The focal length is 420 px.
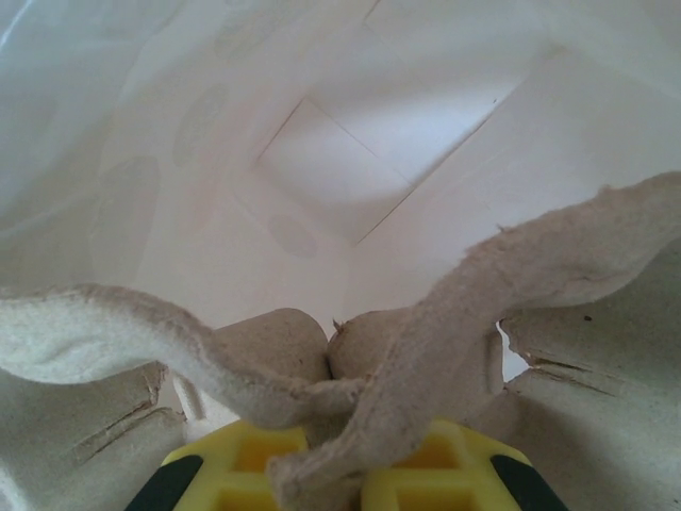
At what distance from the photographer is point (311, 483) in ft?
0.181

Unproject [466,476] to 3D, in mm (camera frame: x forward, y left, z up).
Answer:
(57, -17, -31)

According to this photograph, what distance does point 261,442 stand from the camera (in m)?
0.070

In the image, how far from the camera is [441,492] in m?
0.057

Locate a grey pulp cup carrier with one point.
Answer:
(468, 309)

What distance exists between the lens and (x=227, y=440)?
0.220 feet

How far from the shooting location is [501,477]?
0.057m

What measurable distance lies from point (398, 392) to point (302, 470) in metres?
0.019

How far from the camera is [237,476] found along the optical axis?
0.190ft

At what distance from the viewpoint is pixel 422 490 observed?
0.188ft

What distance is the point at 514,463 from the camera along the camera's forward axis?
6.0cm

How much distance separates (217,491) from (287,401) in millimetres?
14

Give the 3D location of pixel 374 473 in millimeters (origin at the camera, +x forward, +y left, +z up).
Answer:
(58, -4, -31)
